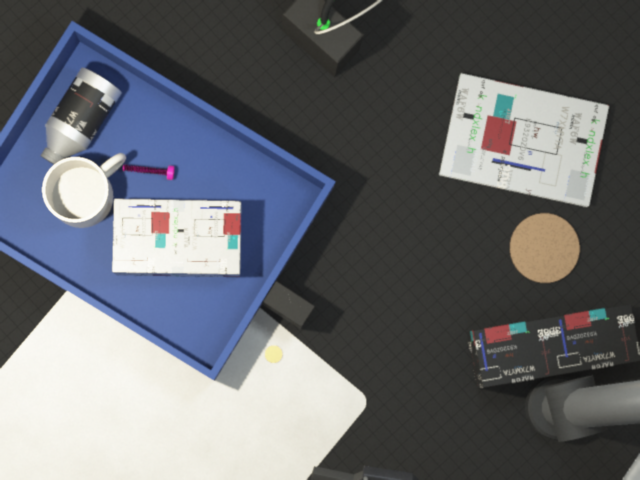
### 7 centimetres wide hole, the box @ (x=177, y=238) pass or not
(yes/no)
no

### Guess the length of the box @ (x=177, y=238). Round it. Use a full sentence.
A ruler laid along the box @ (x=177, y=238) would read about 16 centimetres.

